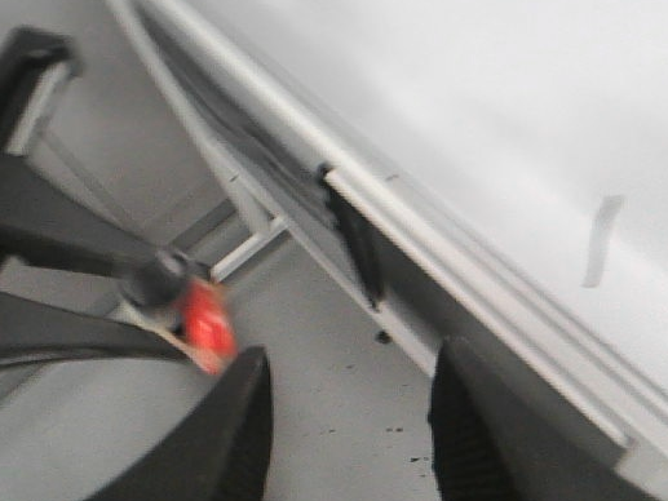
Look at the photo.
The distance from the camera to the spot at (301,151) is 53.3 centimetres.
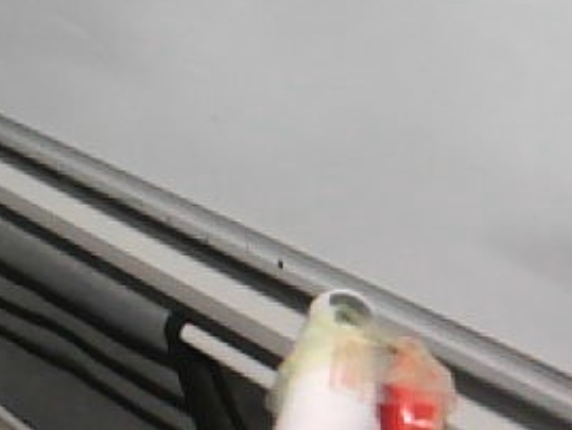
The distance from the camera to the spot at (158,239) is 52.1 centimetres.
